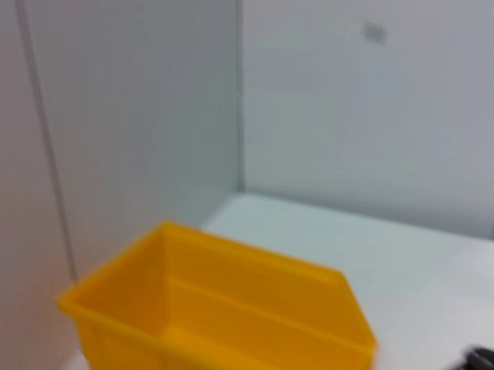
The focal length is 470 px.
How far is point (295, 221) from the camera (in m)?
0.714
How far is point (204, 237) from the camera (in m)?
0.446
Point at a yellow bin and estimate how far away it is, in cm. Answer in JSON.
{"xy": [193, 300], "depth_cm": 47.0}
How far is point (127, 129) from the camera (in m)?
0.485
